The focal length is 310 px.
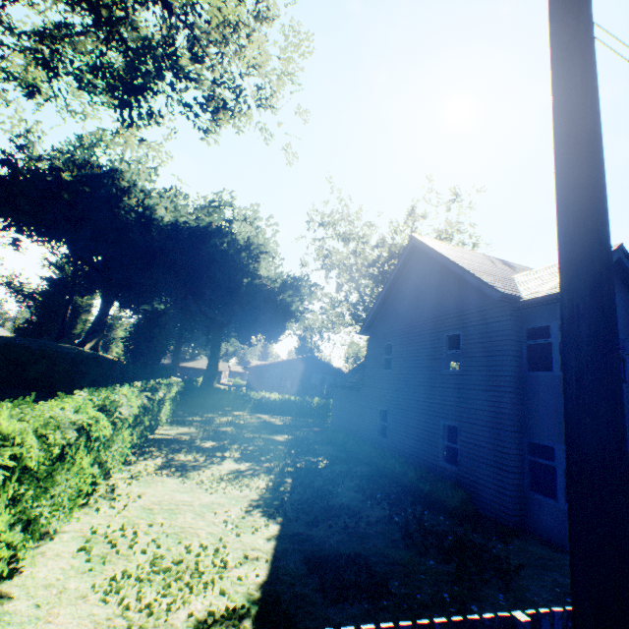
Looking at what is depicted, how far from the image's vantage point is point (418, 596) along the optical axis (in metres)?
5.36

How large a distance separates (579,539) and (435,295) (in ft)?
45.3

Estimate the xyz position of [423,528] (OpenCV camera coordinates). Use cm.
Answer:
(286, 563, 828)

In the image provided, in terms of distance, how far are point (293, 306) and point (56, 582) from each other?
34.1 metres

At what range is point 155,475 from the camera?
9.73 metres

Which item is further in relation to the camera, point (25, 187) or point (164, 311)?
point (25, 187)

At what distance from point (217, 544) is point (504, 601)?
17.7 feet

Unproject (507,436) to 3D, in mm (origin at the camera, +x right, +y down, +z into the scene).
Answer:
(5925, 3754, 9648)

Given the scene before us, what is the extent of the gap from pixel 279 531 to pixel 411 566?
2.88m

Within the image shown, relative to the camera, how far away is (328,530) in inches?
297

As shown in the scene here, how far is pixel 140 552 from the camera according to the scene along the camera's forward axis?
18.7ft

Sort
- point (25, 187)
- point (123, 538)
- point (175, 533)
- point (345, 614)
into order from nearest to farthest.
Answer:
1. point (345, 614)
2. point (123, 538)
3. point (175, 533)
4. point (25, 187)

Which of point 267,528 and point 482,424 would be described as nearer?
point 267,528

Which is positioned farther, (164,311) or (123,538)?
(164,311)

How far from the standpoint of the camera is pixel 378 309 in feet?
62.2

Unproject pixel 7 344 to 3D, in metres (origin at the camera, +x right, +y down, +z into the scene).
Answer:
(-24.22, 2.36, 24.80)

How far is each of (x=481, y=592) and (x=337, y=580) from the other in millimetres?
2712

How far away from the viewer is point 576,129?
1629mm

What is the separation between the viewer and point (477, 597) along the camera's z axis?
5668 mm

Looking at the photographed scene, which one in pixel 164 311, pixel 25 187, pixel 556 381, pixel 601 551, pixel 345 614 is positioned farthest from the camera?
pixel 25 187

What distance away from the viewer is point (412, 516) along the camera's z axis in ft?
29.7

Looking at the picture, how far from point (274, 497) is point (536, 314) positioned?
9845mm

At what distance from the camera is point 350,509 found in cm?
898
